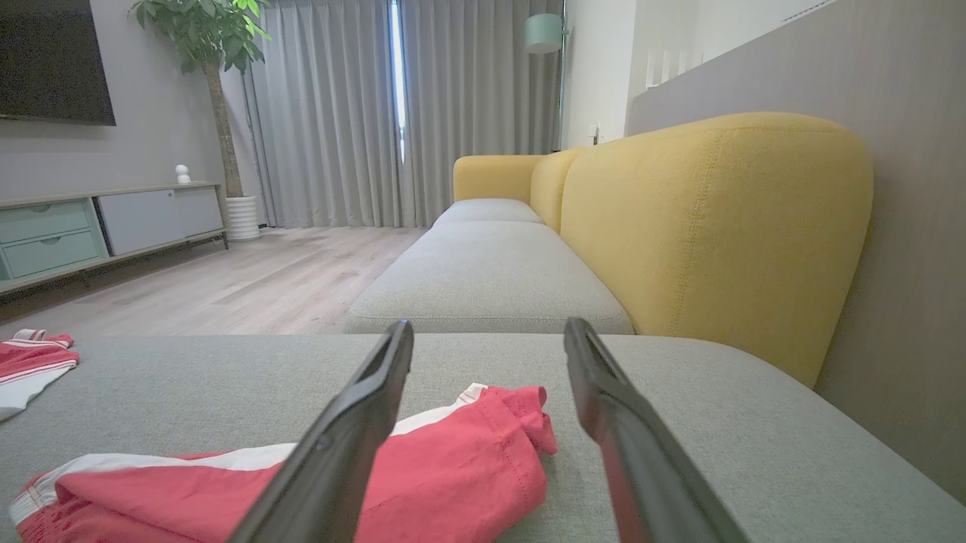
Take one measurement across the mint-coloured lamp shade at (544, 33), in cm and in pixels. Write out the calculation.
Real size ≈ 29.6 cm
Edges: (524, 33), (564, 33)
Size in pixels = 564 − 524 = 40 px
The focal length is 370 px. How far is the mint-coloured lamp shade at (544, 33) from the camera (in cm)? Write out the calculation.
Depth = focal length × real size ÷ size in pixels = 370 × 29.6 ÷ 40 = 273.8 cm
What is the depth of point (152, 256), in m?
2.58
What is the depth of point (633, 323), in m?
0.74
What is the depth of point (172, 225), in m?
2.29
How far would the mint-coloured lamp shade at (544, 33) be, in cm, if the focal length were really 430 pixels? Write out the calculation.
Depth = focal length × real size ÷ size in pixels = 430 × 29.6 ÷ 40 = 318.2 cm
